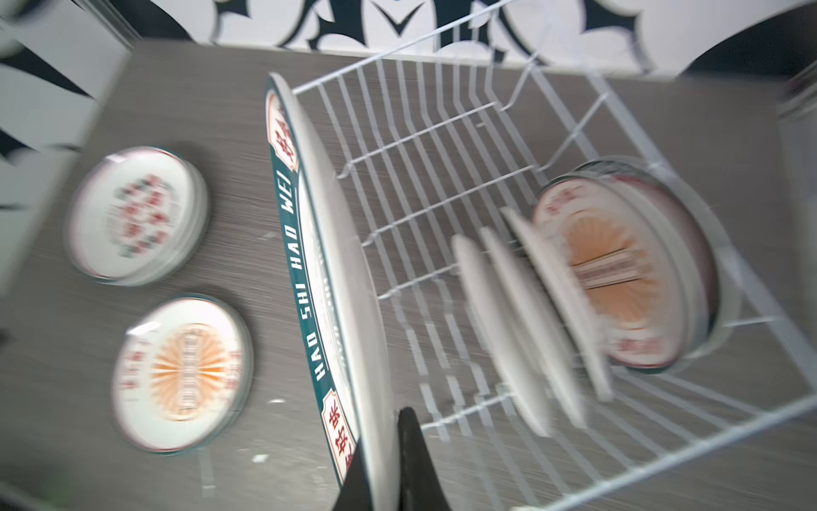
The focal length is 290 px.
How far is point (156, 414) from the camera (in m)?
0.351
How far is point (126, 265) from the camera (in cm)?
40.7
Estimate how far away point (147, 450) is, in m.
0.373
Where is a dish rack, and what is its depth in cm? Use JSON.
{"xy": [432, 155], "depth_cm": 42.8}
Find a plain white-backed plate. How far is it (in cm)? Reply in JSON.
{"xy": [486, 295], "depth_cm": 21.4}
